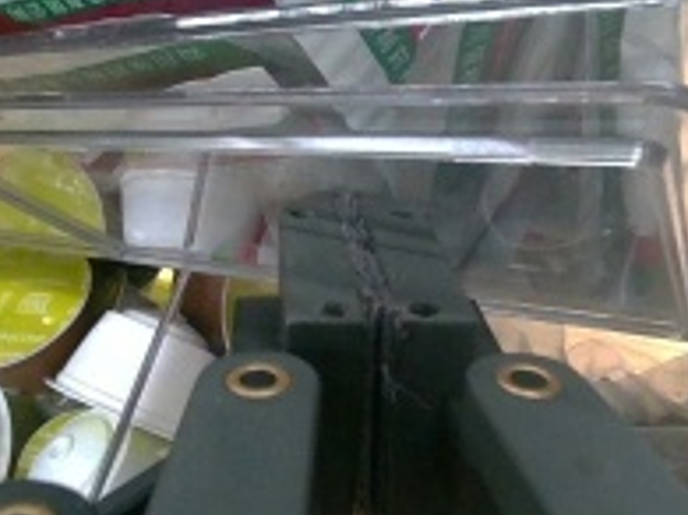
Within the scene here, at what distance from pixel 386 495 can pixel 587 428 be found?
2.6cm

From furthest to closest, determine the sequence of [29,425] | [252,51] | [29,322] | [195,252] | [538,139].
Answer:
1. [29,425]
2. [29,322]
3. [195,252]
4. [252,51]
5. [538,139]

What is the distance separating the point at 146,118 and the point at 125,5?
0.02 metres

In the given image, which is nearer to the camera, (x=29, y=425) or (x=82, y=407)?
(x=82, y=407)

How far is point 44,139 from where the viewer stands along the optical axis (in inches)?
5.68

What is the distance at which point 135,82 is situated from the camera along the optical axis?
12.4 centimetres

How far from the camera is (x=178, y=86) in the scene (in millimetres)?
121

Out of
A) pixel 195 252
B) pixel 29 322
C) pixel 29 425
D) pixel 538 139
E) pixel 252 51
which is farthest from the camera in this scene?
pixel 29 425

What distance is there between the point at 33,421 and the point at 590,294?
215 mm

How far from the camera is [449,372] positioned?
0.08 metres

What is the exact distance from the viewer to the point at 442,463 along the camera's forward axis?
8.3 cm

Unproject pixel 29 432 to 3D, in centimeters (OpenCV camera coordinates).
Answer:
(-11.1, 6.2, 26.6)

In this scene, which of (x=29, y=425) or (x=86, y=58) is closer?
(x=86, y=58)

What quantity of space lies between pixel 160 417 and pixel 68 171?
0.08 m

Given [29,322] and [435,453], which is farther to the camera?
[29,322]

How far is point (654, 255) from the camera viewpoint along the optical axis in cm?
10.2

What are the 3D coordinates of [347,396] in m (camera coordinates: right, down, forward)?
(0.000, 0.015, 0.084)

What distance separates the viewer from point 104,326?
8.85 inches

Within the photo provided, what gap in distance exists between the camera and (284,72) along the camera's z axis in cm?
9.9

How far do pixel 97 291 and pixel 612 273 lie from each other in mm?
170

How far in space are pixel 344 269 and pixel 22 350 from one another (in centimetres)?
15.9

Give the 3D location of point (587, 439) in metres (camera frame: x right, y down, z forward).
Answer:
(0.020, 0.015, 0.067)

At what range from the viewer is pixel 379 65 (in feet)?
0.31
